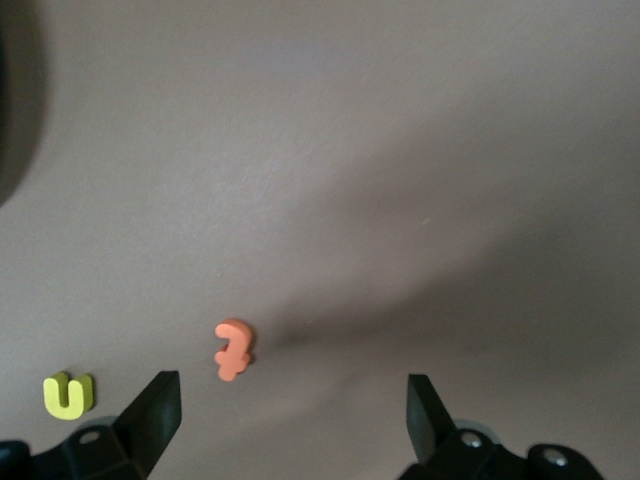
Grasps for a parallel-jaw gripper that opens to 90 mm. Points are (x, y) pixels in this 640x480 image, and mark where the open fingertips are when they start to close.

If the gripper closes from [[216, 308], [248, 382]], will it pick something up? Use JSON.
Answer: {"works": true}

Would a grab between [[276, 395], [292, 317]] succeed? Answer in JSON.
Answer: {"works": false, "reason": "misses"}

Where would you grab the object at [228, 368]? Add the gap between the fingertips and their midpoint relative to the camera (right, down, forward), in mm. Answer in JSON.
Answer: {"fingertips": [[230, 386], [239, 307]], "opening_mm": 45, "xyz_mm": [-46, 56, 204]}

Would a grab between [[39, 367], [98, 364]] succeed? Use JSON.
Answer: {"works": false, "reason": "slips"}

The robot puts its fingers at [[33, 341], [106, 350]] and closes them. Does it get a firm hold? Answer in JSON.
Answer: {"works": false, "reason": "misses"}

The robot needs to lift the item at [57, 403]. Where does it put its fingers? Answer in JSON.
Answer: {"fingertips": [[36, 389], [108, 397]]}

